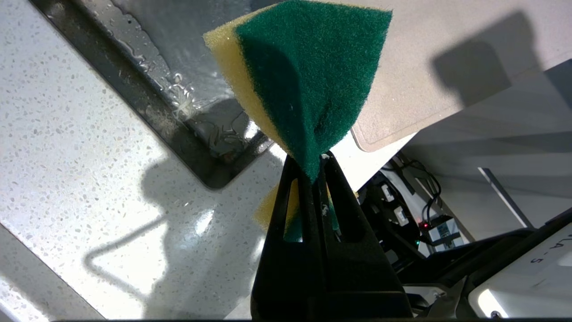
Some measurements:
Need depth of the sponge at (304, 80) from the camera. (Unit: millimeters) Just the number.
80
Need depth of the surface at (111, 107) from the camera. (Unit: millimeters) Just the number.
277
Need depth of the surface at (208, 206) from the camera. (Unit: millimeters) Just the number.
293
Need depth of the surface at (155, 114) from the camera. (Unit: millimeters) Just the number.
479
